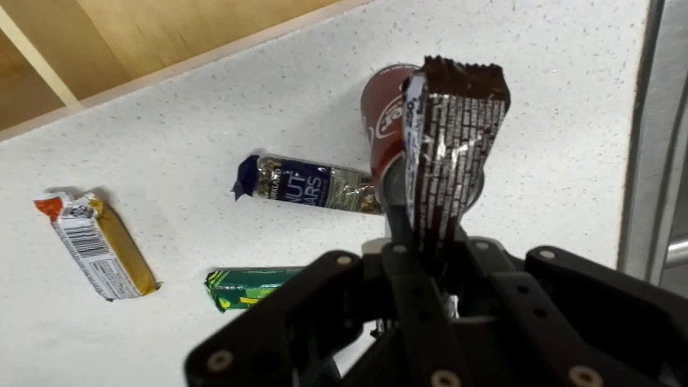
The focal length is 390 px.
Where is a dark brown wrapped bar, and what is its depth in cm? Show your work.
Location: (454, 144)
Edges: (412, 231), (467, 63)
Size in the image = √((467 − 412)² + (231 − 63)²) = 177 px
Physical size ≈ 5.7 cm
Distance from the camera = focal length × physical size / size in the image = 390 × 5.7 / 177 = 12.6 cm
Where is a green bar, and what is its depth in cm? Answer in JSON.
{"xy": [246, 285], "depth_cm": 36.2}
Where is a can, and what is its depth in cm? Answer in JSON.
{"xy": [385, 107], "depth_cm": 22.8}
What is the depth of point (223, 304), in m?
0.38
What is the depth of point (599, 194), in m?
0.34
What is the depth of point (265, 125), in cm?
28.8
